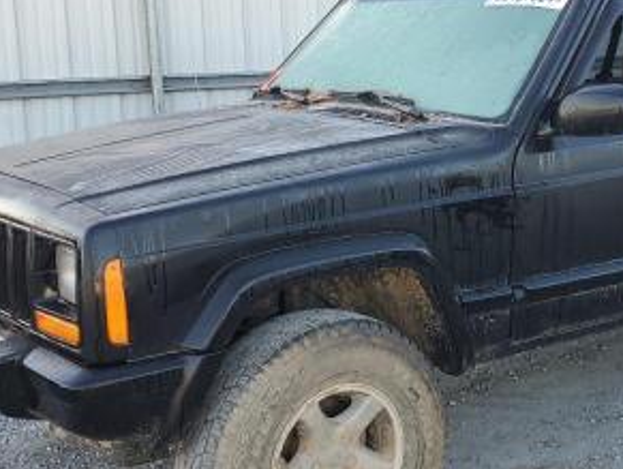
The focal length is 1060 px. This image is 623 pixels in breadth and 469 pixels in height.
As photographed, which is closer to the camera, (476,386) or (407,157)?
(407,157)

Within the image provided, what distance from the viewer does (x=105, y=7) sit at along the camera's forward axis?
7.60 meters

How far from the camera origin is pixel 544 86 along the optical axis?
11.8 ft

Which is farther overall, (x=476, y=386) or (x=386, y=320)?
(x=476, y=386)

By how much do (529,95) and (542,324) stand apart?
31.9 inches

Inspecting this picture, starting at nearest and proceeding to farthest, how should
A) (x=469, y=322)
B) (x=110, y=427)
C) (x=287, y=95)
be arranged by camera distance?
(x=110, y=427), (x=469, y=322), (x=287, y=95)

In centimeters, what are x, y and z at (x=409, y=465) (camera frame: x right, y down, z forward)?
(32, 74, 337)

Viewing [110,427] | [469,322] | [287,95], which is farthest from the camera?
[287,95]

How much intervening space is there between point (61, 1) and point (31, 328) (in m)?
4.69

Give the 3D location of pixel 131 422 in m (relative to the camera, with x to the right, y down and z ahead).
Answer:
(-0.49, 0.52, 3.00)

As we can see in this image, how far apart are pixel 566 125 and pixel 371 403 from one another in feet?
3.75

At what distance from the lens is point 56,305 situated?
311cm

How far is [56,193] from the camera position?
10.6ft

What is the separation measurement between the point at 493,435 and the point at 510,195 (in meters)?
1.34

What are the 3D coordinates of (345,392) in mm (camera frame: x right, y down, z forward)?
(106, 485, 3238)

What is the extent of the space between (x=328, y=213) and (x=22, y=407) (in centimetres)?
104

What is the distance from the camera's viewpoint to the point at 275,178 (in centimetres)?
319

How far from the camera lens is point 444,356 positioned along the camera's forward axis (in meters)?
3.58

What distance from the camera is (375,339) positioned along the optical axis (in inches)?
128

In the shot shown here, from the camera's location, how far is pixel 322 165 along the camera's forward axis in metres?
3.30

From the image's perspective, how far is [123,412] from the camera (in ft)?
9.75

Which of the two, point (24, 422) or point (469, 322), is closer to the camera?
point (469, 322)

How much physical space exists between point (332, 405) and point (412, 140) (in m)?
0.91
